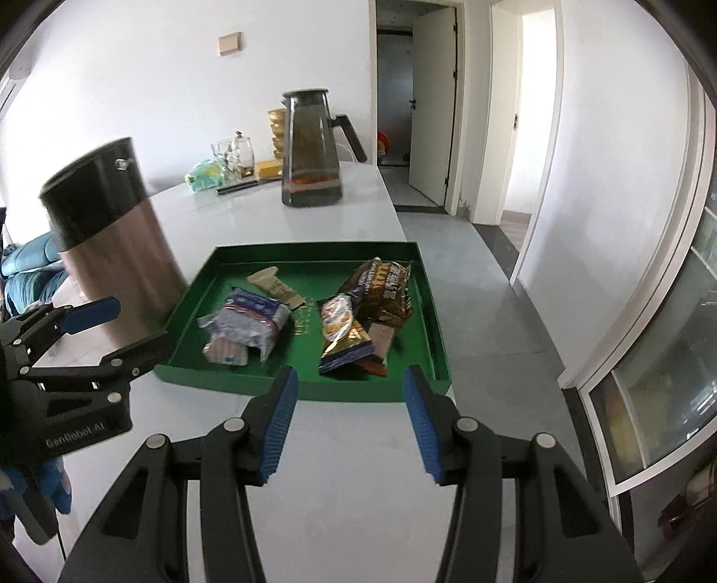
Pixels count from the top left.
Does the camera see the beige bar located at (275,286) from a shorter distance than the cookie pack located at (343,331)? No.
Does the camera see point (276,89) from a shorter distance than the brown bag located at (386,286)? No.
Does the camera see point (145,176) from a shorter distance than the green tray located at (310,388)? No.
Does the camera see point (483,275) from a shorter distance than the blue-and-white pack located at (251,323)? No.
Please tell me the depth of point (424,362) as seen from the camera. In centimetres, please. 26.2 cm.
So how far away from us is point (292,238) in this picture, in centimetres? 45.2 cm.
